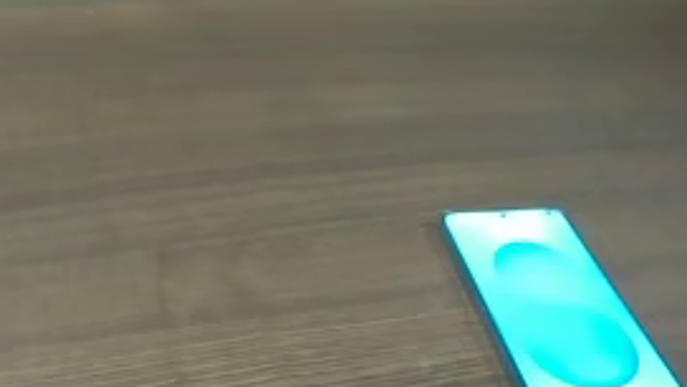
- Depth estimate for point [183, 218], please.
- In this image, the depth of point [183, 218] is roughly 41.3 centimeters.
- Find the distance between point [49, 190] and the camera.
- The estimated depth of point [49, 190] from the camera is 41.4 centimeters.
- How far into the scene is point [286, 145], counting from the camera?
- The estimated depth of point [286, 145] from the camera is 48.1 centimeters.
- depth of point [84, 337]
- The estimated depth of point [84, 337] from the camera is 33.9 centimeters.
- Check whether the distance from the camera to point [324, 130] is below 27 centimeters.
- no
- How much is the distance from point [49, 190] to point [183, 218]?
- The 3D distance between point [49, 190] and point [183, 218] comes to 7.3 centimeters.
